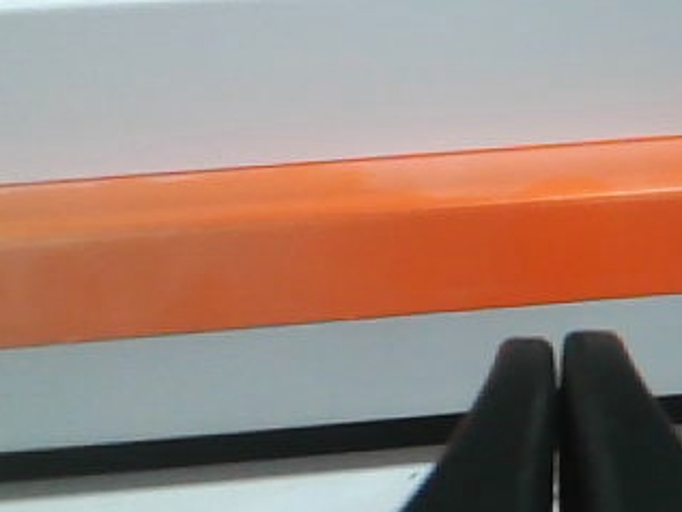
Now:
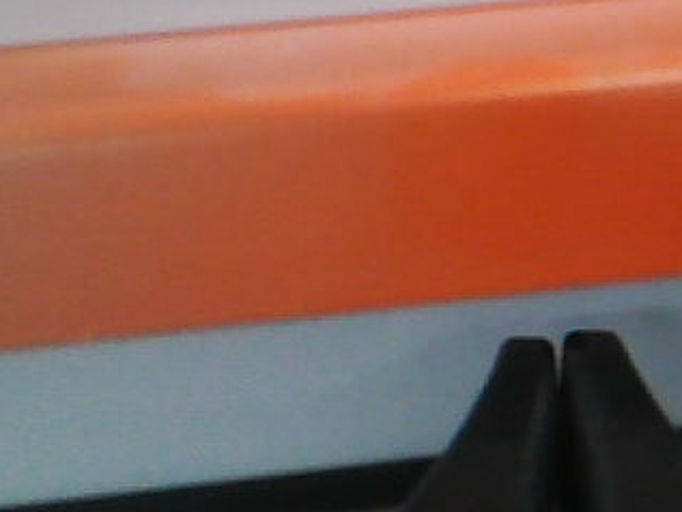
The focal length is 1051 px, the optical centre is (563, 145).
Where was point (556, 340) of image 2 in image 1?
on the gripper
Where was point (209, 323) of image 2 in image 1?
[413, 306]
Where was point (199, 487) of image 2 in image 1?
[378, 413]
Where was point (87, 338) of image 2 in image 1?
[349, 312]
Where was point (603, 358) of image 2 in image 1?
on the gripper
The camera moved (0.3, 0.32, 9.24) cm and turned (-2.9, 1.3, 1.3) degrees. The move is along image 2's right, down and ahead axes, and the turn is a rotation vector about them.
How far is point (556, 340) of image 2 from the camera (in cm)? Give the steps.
Same point in image 1: it moves with the camera, so can't triangulate
Depth ≈ 12.7 cm
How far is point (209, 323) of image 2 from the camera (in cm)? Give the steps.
Same point in image 1: (413, 306)
Lens distortion: small
With the camera's turn undone = (413, 306) rotated by (2.9, -1.3, -1.3) degrees = (393, 256)
Disparity in x = 393 - 209 = 184 px
Pixels from centre = 393 - 563 = -170 px
Depth = (focal length × move right - pixels from centre × move ahead) / disparity = (1051 × 0.3 - (-170) × 9.24) / 184 = (315.3 - (-1570.8)) / 184 = 1886.1 / 184 = 10.3 cm
